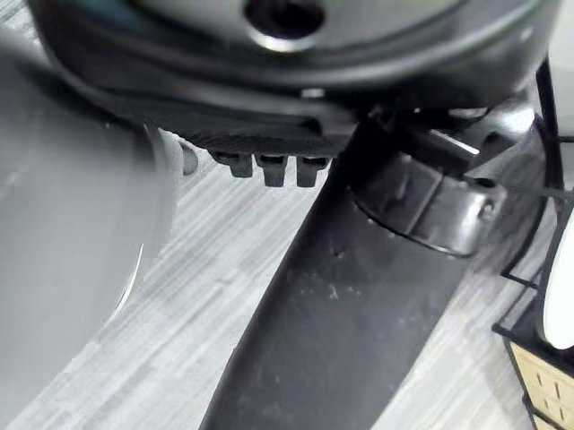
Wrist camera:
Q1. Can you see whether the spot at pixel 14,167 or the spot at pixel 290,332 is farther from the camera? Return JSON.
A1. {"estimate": "spot at pixel 14,167"}

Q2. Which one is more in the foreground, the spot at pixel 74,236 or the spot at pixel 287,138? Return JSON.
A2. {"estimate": "spot at pixel 287,138"}

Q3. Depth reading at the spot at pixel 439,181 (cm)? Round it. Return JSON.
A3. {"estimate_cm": 5}

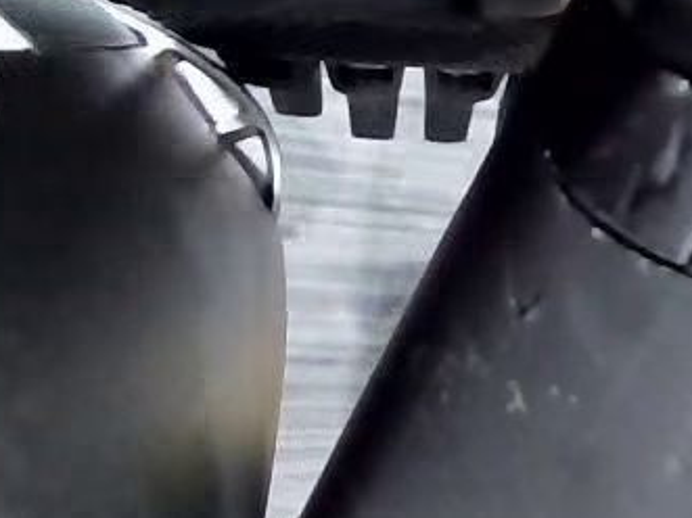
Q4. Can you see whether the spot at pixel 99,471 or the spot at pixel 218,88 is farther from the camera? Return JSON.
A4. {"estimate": "spot at pixel 218,88"}

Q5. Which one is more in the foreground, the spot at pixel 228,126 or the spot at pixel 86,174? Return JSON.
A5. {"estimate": "spot at pixel 86,174"}

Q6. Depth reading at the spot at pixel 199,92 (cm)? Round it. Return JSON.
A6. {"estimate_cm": 13}

